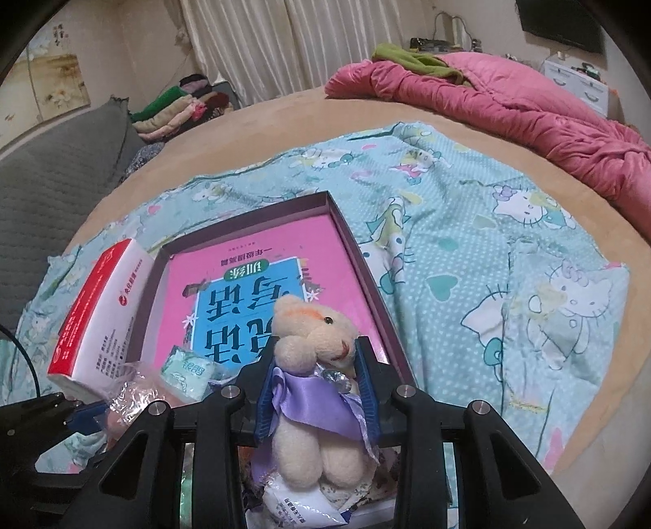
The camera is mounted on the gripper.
Input: whats closer to the camera pixel column 487, row 335 or pixel column 309, row 287
Output: pixel column 487, row 335
Input: Let me know the depth of pixel column 275, row 210. Measure in centimeters. A rough figure will do.
Output: 28
Input: Which is at a greater distance from the camera, pixel column 138, row 351 or pixel column 366, row 378?
Output: pixel column 138, row 351
Input: How far do you reckon pixel column 366, row 378 is from pixel column 309, row 287? Measure in centimeters. A rough figure will do.
Output: 14
Input: Tell me how far into the scene pixel column 415, row 326 sits, measured from the camera. Measure in centimeters. A rough figure will do.
Output: 17
Input: Pixel column 509, row 241: more than 8 cm from the lens or not? Reply YES or NO.
Output: YES
